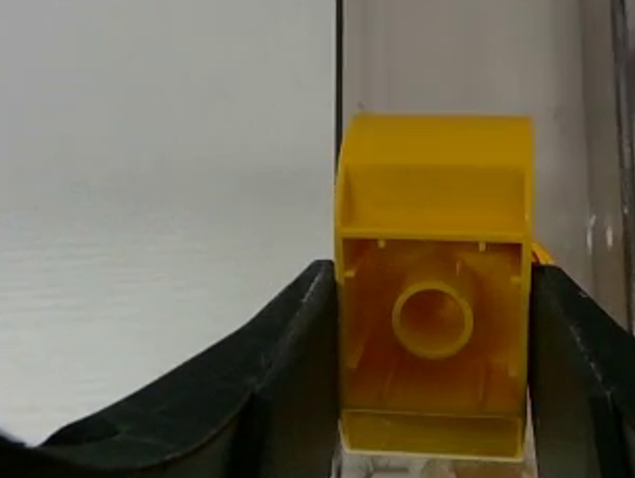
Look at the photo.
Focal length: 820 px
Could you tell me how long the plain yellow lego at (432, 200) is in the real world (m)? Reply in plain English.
A ruler laid along the plain yellow lego at (432, 200) would read about 0.055m.
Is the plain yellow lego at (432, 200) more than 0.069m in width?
No.
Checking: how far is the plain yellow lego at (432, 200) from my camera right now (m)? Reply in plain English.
Along the camera's viewing axis, the plain yellow lego at (432, 200) is 0.131m out.
